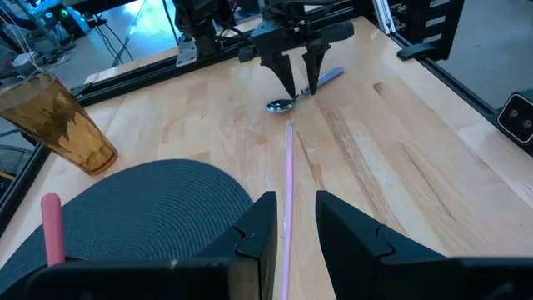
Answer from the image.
Compared with the fingertips, the pink stick at (51, 202) sits off to the side by 9.0 inches left.
In the gripper's frame, the pink stick at (51, 202)'s up/down displacement from the approach line is 3.3 inches down.
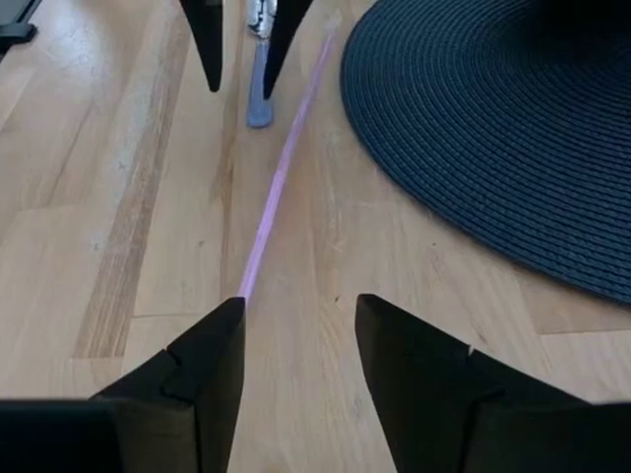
Compared with the fingertips, the thin pink straw sits off to the side by 0.5 inches left.
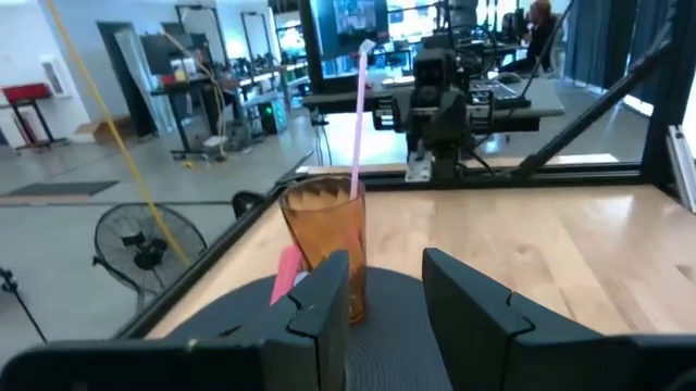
Compared with the fingertips, the amber cup sits off to the side by 1.4 inches left.
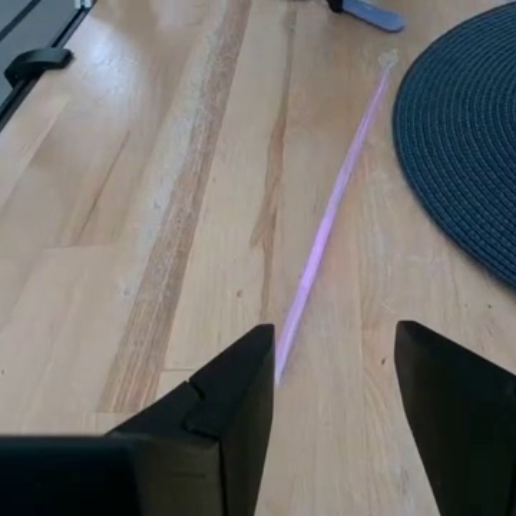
Compared with the fingertips, the thin pink straw sits off to the side by 1.3 inches right.
